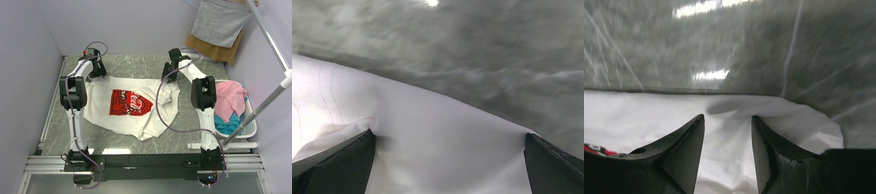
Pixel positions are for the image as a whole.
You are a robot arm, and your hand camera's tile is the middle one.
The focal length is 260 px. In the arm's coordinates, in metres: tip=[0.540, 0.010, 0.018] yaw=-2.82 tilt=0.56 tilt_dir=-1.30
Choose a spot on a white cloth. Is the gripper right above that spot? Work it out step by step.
White cloth: at (440, 178)
Where the gripper would land: (449, 132)
Offset right in the image ≈ -0.005 m
Offset up in the image ≈ -0.030 m
Image right, in the arm's axes = (cos(yaw), sin(yaw)) = (cos(-2.82), sin(-2.82)) = (-0.949, -0.316)
Image up, in the arm's axes = (-sin(yaw), cos(yaw)) = (0.316, -0.949)
Move = offset right · image right + offset up · image up = -0.005 · (-0.949, -0.316) + (-0.030) · (0.316, -0.949) = (-0.005, 0.030) m
New position = tip + move = (0.540, 0.010) + (-0.005, 0.030) = (0.535, 0.040) m
Distance to move = √((-0.005)² + 0.030²) = 0.030 m
Lined up (within 0.02 m)? 0.030 ≥ 0.02, so no
